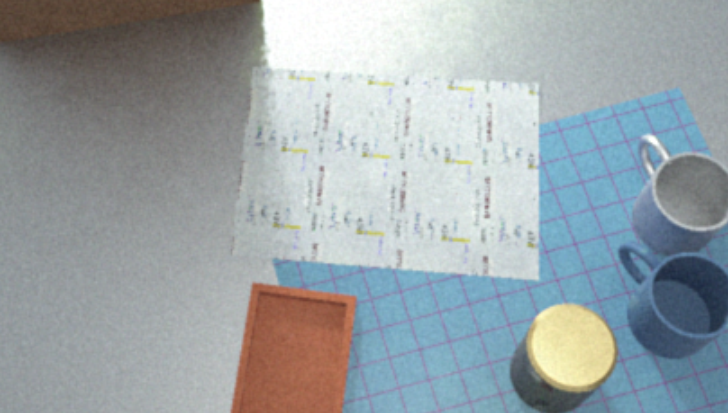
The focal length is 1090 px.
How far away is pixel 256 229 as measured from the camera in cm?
107.5

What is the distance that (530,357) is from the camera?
92.8cm

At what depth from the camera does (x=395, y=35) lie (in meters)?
1.157

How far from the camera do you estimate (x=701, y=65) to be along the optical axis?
115.0 centimetres

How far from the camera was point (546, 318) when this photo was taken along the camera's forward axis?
937 mm

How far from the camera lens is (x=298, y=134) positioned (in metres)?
1.113

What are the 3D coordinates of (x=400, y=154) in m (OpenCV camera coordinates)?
(0.036, -0.053, 1.107)

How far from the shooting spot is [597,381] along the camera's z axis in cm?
92.0

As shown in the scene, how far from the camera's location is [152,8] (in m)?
1.140

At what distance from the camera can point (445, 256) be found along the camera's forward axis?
106.9 cm
